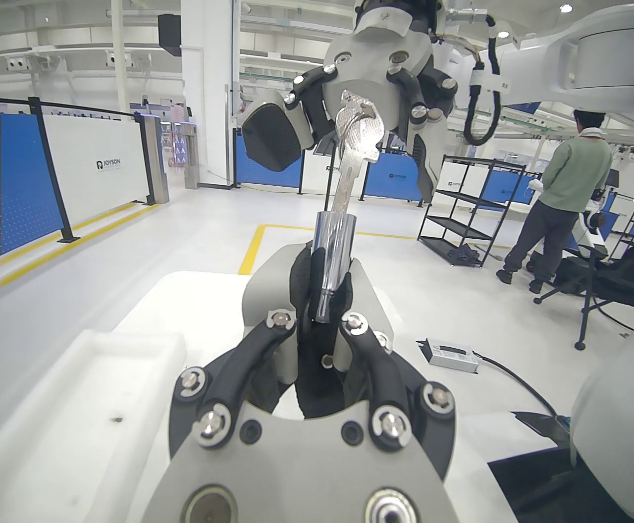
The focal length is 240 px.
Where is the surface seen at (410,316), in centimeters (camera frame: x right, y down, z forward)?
(77.2, 36.3, 169.1)

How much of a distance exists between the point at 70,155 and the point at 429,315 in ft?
11.260

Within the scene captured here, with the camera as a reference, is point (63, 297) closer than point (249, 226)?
Yes

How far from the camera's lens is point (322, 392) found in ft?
0.355

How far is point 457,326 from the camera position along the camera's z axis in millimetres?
1623

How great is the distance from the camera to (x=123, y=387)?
0.323 meters

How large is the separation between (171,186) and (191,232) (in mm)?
2607

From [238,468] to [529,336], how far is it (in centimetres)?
226.9

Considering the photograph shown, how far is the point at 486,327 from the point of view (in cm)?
164.1

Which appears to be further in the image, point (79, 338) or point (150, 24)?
point (150, 24)

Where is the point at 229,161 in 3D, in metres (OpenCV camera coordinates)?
(-1.511, -2.121, 4.755)

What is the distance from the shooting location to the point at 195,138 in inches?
173.59

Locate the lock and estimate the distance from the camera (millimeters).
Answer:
[335, 238], 111 millimeters

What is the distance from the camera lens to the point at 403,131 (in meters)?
0.159

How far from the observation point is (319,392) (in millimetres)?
108

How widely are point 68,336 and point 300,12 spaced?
227.10 inches

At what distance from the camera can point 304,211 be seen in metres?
3.895

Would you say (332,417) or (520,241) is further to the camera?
(520,241)
